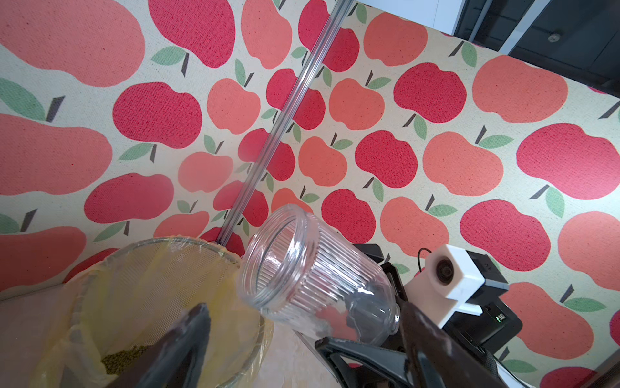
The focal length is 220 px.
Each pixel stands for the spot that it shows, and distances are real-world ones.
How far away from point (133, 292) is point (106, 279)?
0.080 meters

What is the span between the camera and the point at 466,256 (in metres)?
0.173

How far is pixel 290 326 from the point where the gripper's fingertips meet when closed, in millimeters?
71

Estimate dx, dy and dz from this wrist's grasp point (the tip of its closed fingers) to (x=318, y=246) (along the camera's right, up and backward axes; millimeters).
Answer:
(8, 16, -45)

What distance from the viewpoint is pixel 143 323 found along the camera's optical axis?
0.400m

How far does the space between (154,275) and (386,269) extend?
37.3 cm

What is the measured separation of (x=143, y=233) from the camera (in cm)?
59.8

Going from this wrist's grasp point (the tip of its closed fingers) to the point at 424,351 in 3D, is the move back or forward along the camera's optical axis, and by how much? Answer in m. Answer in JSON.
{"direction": "back", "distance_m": 0.017}

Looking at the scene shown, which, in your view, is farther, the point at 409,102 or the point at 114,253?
the point at 409,102

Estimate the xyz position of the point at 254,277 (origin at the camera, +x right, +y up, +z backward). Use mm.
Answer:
(-33, -53, -139)

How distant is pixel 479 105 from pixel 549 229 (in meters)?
0.325

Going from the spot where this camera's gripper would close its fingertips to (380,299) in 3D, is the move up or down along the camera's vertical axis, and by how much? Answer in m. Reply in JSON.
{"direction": "down", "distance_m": 0.029}

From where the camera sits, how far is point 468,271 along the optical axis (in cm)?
16.1

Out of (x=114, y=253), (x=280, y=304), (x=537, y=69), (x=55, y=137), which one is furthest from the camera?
(x=537, y=69)

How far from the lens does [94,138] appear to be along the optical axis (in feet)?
1.329

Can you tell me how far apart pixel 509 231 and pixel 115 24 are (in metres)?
0.911

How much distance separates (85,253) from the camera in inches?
19.66

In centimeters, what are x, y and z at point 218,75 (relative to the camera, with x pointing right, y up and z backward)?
(-21.8, 26.8, -54.1)

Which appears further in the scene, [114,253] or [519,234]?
[519,234]

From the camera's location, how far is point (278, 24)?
598 mm

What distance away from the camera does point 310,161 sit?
77.0 centimetres

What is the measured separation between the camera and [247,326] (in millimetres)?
332

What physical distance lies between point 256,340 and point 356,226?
1.523 feet

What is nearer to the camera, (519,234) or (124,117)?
(124,117)

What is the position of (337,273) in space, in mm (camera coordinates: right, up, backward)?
(22, -52, -146)

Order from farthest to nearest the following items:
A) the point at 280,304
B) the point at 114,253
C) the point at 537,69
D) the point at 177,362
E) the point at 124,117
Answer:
1. the point at 537,69
2. the point at 124,117
3. the point at 114,253
4. the point at 280,304
5. the point at 177,362

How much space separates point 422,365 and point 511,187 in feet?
2.171
